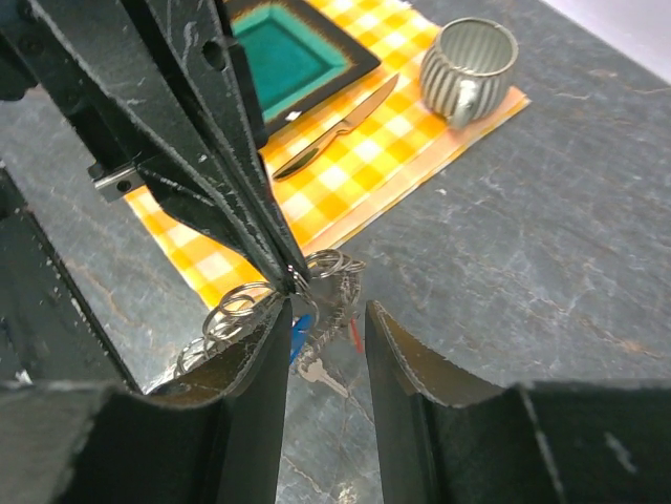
Question: Measuring horizontal pixel position from the image's left edge, is the ribbed grey cup nearer to that edge than the small key at pixel (316, 373)?
Answer: no

Question: Should someone push the ribbed grey cup leftward, as the camera sees it, to bring it within the gripper's reach?
Answer: yes

